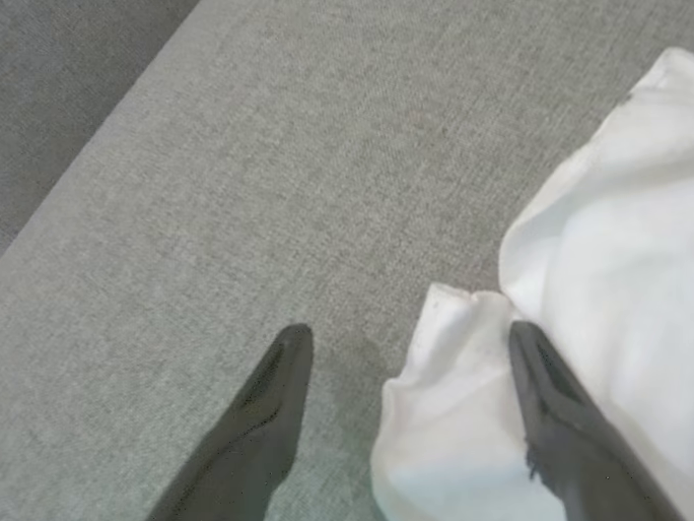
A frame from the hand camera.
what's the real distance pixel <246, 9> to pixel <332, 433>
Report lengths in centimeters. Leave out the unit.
13.9
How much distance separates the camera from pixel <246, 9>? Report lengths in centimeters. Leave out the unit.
17.2
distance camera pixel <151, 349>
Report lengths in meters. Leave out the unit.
0.131
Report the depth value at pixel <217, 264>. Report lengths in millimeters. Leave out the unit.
133
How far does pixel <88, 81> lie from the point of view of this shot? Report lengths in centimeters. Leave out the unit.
28.6
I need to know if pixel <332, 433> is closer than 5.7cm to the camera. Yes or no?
no
